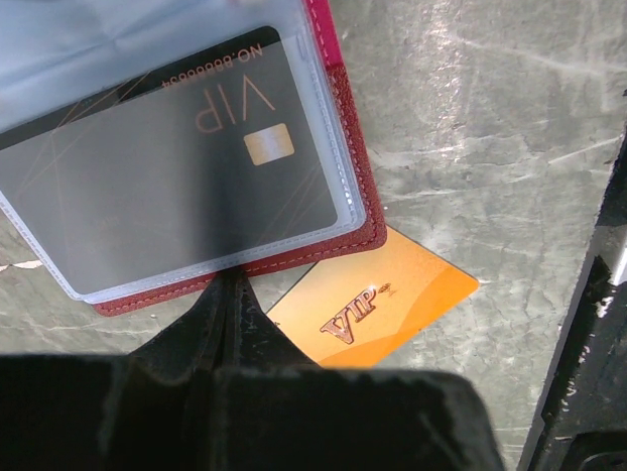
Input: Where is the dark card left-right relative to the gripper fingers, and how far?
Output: Left: 0.017 m
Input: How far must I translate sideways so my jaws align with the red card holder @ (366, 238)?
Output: Right: 0.041 m
